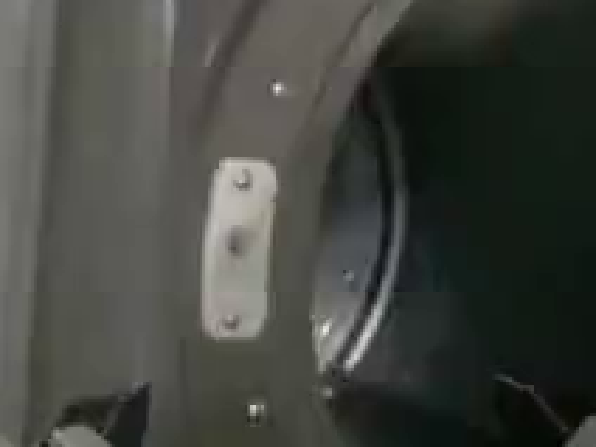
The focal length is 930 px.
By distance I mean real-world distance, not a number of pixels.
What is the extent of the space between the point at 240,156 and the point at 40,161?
9.3 cm

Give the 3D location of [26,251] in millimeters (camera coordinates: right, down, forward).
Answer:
(-124, 13, 424)

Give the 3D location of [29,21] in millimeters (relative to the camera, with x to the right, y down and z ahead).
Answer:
(-127, -96, 436)

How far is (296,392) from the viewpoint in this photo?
1.550ft

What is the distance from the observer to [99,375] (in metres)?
0.419

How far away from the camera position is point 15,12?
45.7 cm

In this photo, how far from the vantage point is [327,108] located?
1.537 feet

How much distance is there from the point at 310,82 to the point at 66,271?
0.150m

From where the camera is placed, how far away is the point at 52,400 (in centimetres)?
41.5

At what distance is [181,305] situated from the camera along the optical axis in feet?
1.427

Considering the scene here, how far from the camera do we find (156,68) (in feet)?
1.354

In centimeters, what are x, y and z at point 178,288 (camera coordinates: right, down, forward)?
(-5.6, 3.0, 43.3)

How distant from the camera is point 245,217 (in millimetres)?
450

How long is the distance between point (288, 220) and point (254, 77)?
0.073 metres

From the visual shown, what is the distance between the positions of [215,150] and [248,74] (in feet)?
0.130

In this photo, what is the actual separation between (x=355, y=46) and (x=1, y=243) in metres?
0.205

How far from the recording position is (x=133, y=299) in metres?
0.422
